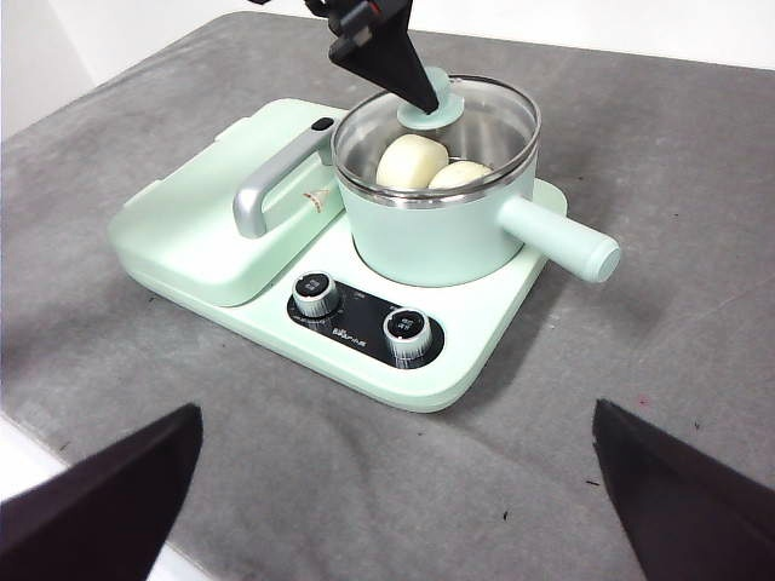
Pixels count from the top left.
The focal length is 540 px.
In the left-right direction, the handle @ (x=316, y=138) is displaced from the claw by 7 cm left.
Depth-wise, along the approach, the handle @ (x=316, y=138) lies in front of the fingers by 38 cm.
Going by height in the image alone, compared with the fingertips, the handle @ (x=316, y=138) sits higher.
